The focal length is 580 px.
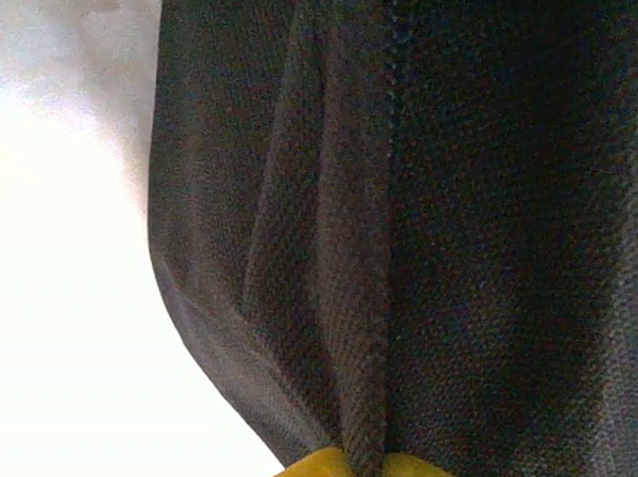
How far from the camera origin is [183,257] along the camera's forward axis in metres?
0.14

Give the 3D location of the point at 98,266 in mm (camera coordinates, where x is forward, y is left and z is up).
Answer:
(164, 61, -8)

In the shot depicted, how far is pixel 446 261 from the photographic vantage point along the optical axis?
0.09 m

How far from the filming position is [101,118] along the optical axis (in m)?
0.15

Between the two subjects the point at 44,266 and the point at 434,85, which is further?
the point at 44,266

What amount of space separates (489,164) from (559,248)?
0.02 meters

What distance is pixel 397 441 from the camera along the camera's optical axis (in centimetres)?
9.3

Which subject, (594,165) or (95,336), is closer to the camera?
(594,165)

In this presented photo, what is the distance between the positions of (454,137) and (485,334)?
0.108ft

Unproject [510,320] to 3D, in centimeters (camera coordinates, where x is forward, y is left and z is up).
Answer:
(9.4, -3.2, -1.4)

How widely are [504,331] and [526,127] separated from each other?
0.110 ft

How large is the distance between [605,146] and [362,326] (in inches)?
1.85

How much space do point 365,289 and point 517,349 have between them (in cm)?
3.3

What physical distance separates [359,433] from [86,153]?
0.11 metres

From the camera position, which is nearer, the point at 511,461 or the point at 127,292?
the point at 511,461

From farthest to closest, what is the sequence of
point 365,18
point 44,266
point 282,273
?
point 44,266 > point 282,273 > point 365,18

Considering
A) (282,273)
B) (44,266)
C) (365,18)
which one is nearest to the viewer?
(365,18)

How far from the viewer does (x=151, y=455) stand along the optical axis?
185 mm

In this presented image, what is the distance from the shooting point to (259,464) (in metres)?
0.20

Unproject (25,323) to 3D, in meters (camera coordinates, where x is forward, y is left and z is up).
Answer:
(0.161, 0.080, -0.023)

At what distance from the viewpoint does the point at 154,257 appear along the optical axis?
15.9 centimetres

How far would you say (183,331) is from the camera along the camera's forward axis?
0.16m

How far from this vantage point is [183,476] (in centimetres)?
19.1
